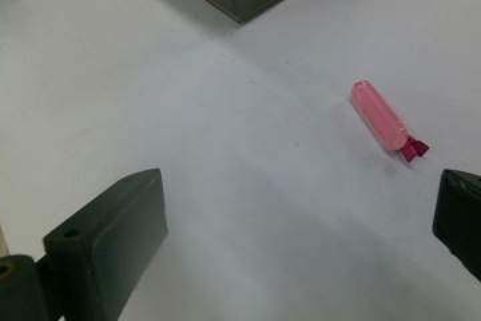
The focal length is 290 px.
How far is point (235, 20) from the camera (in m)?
0.215
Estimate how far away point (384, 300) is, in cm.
12.0
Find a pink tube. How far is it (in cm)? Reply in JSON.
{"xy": [380, 117], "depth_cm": 15.2}
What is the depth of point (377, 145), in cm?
15.5
